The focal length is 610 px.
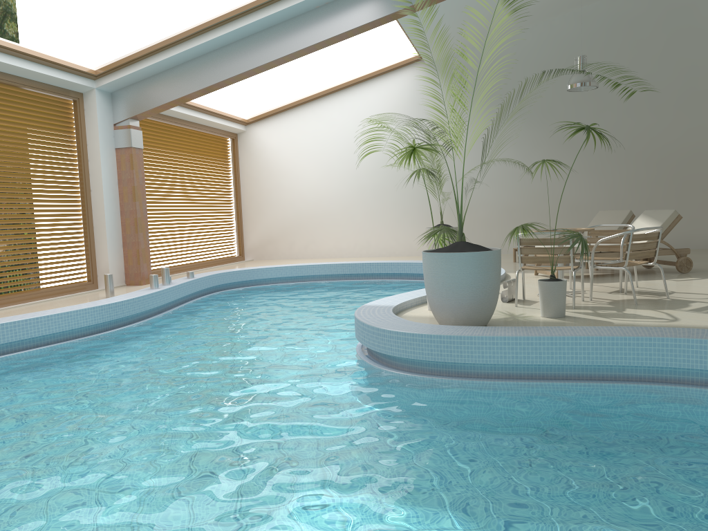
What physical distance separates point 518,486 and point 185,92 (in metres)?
8.20

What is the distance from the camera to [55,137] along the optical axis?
9.18 meters

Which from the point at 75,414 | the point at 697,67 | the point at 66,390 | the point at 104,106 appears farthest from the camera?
the point at 697,67

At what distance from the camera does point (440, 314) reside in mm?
5063

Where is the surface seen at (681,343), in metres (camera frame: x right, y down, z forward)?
(2.16, 0.51, 4.05)

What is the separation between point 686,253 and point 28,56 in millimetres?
9062

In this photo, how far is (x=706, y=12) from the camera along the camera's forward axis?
11.8m

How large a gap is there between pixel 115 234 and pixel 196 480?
7.53m

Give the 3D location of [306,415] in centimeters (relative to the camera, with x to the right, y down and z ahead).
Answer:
(-30, 94, 384)

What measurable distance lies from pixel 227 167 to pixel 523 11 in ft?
23.9

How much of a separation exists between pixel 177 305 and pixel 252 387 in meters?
5.03

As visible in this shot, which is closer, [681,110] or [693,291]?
[693,291]

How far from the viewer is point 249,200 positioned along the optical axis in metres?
14.6

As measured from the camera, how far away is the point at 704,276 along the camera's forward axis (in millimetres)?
7851

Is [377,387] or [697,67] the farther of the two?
[697,67]

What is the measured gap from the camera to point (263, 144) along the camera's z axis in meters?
14.3

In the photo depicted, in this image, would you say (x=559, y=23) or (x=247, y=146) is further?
(x=247, y=146)

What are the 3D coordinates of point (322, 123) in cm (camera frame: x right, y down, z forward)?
(-71, -323, 1393)

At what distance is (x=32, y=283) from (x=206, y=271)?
10.6 m

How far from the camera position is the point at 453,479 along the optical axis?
2.83 meters

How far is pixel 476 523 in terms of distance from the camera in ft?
7.97

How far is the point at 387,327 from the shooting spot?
4.86 meters

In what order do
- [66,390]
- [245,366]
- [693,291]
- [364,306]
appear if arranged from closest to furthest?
[66,390]
[245,366]
[364,306]
[693,291]
